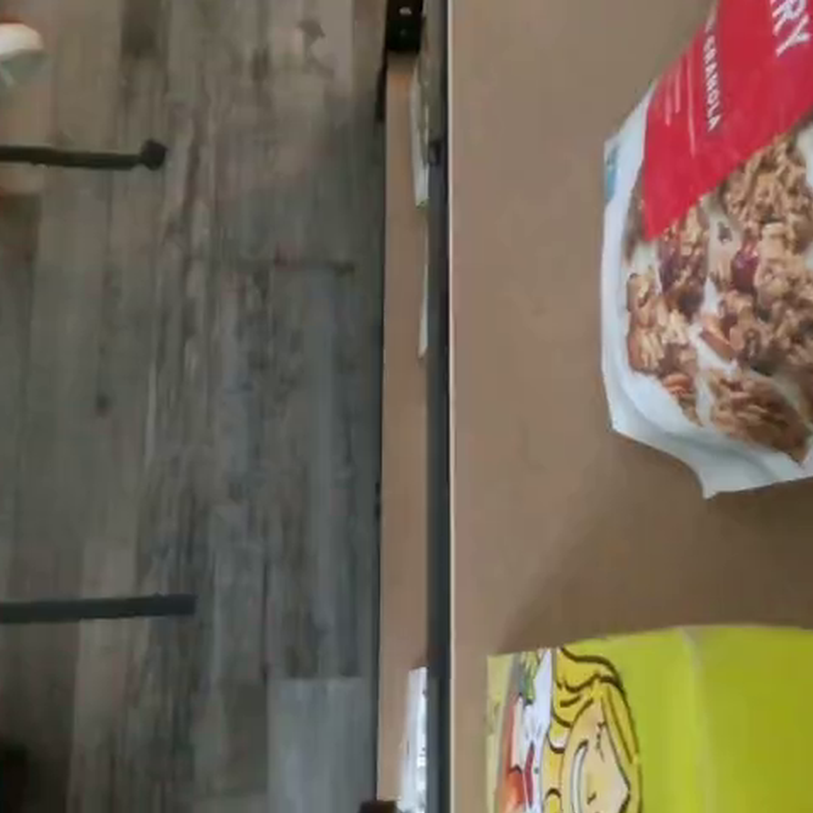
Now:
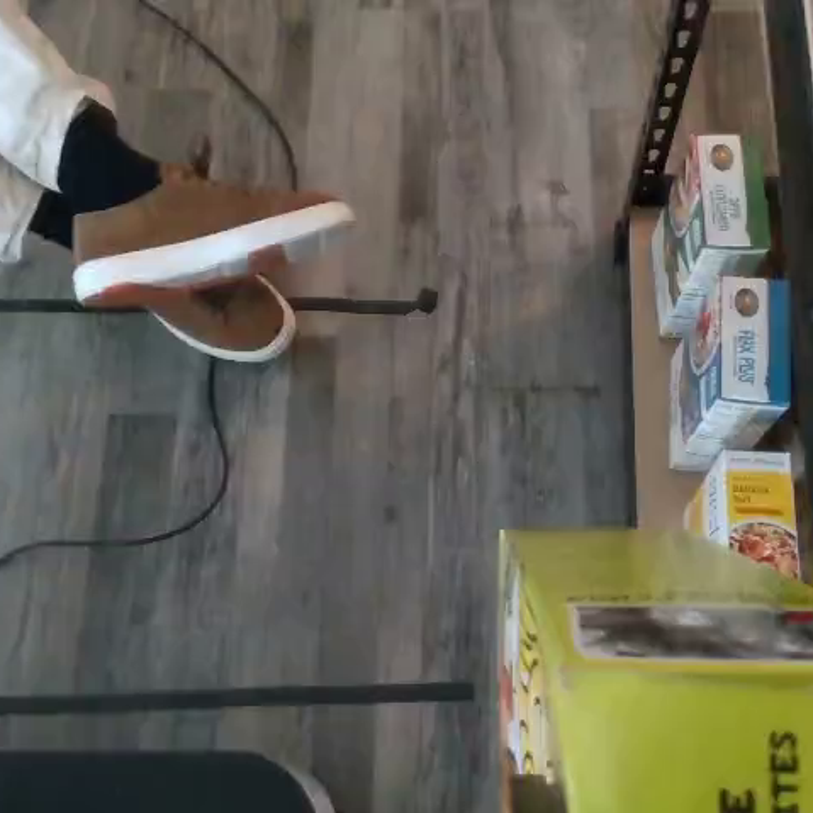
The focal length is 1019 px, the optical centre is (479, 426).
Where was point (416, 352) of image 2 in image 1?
[138, 215]
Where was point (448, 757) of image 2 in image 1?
[163, 677]
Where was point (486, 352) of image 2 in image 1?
[222, 218]
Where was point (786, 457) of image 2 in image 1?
hidden
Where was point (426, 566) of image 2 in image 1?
[144, 464]
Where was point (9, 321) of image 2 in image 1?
out of view
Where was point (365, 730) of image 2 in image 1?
[66, 650]
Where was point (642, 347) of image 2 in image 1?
[395, 218]
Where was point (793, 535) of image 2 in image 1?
hidden
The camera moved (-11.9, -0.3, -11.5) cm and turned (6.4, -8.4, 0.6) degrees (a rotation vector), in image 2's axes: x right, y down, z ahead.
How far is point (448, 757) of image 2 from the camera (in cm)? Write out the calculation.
Match in image 1: (163, 677)
Lens distortion: small
With the camera's turn undone = (163, 677) rotated by (-6.4, 8.4, -0.6) degrees = (316, 793)
Disparity in x = 316 - 448 = -132 px
Pixels from centre = 316 - 479 = -163 px
Depth = (focal length * move right - pixels from centre * move ahead) / disparity = (1019 * (-11.9) - (-163) * (-11.5)) / (-132) = (-12126.1 - 1874.5) / (-132) = -14000.6 / (-132) = 106.1 cm
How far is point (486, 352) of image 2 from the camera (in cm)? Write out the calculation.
Match in image 1: (222, 218)
Lens distortion: small
With the camera's turn undone = (222, 218) rotated by (-6.4, 8.4, -0.6) degrees = (378, 340)
Disparity in x = 378 - 486 = -108 px
Pixels from centre = 378 - 479 = -101 px
Depth = (focal length * move right - pixels from centre * move ahead) / disparity = (1019 * (-11.9) - (-101) * (-11.5)) / (-108) = (-12126.1 - 1161.5) / (-108) = -13287.6 / (-108) = 123.0 cm
